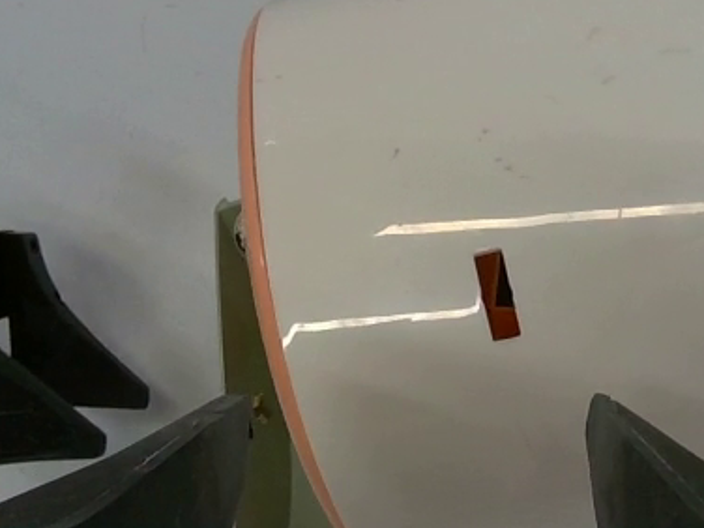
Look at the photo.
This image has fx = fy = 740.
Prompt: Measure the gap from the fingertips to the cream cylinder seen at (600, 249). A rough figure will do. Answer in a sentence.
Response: The straight-line distance between the gripper tips and the cream cylinder seen at (600, 249) is 7 centimetres.

